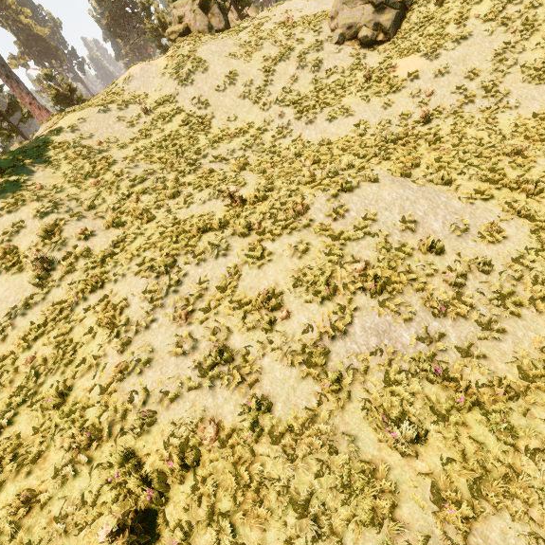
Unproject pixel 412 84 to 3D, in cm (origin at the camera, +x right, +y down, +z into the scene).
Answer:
(689, -921, 1450)

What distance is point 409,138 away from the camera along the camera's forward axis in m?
12.2

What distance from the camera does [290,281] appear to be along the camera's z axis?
820 cm

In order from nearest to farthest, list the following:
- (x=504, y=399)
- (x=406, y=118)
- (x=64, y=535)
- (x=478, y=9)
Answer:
(x=64, y=535) → (x=504, y=399) → (x=406, y=118) → (x=478, y=9)

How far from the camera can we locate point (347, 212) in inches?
376

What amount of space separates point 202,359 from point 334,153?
1031 centimetres

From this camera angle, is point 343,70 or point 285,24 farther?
point 285,24

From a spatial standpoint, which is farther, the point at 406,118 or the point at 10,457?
the point at 406,118

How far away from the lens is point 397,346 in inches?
269

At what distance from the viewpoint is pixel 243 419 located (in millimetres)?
6043

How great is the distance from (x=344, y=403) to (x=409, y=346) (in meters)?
2.01

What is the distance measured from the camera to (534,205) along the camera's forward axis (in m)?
9.35

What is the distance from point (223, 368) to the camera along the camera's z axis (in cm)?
701

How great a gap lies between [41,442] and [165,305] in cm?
383

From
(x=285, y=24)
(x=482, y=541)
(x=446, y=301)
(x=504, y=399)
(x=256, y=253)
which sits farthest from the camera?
(x=285, y=24)

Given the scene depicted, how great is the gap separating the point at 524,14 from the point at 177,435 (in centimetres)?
2241

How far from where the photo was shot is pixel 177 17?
20.1 metres

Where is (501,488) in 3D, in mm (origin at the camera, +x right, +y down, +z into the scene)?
(3624, 3404, 4794)

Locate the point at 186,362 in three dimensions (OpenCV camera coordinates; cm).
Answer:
(-201, 209, 718)

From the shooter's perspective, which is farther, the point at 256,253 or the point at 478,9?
the point at 478,9

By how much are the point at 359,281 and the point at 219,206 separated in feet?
20.0

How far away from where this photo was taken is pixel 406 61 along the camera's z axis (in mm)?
14983

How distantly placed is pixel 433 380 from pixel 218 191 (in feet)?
30.6
